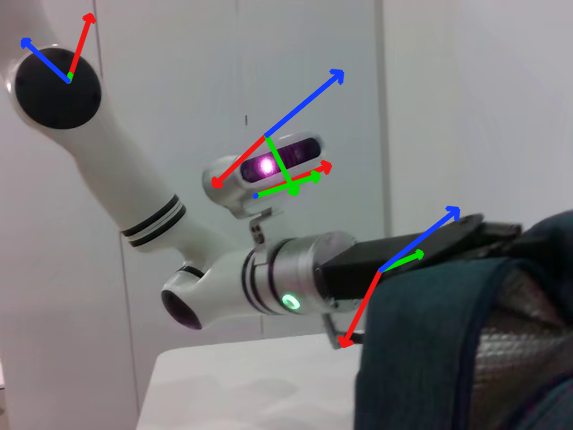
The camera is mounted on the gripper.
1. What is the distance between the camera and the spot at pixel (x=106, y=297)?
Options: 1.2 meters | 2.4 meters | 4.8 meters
1.2 meters
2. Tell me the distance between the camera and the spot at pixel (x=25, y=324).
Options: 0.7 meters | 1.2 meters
1.2 meters
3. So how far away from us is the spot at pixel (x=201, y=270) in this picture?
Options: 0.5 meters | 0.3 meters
0.5 meters
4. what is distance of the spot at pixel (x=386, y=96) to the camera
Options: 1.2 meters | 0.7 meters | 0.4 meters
1.2 meters
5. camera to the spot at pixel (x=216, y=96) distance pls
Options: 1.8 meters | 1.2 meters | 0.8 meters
1.2 meters
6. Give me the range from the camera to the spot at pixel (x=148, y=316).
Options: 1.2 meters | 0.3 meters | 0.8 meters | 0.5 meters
1.2 meters
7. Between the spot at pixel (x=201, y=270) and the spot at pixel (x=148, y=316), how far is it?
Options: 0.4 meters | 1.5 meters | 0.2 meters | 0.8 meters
0.8 meters
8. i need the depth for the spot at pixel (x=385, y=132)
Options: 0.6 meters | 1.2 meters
1.2 meters
